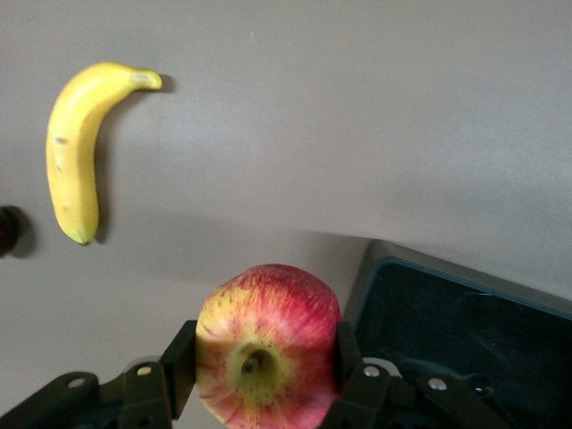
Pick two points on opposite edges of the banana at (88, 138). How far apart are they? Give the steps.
Physical span ≈ 16.1 cm
Opposite edges: (55, 214), (121, 65)
Apparent span = √((121 − 55)² + (214 − 65)²) = 163 px
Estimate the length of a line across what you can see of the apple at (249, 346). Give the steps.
Physical span ≈ 5.6 cm
Opposite edges: (196, 346), (334, 346)
Apparent span = 334 − 196 = 138 px
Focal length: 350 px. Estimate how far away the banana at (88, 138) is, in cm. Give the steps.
Depth = focal length × physical span ÷ apparent span = 350 × 16.1 ÷ 163 = 34.6 cm
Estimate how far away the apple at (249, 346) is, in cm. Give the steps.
Depth = focal length × physical span ÷ apparent span = 350 × 5.6 ÷ 138 = 14.2 cm
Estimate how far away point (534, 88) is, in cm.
29.3
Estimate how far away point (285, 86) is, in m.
0.32
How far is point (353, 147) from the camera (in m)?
0.32
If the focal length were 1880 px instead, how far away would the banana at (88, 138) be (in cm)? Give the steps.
Depth = focal length × physical span ÷ apparent span = 1880 × 16.1 ÷ 163 = 185.7 cm
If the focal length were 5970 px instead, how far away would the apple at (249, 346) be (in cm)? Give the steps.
Depth = focal length × physical span ÷ apparent span = 5970 × 5.6 ÷ 138 = 242.3 cm
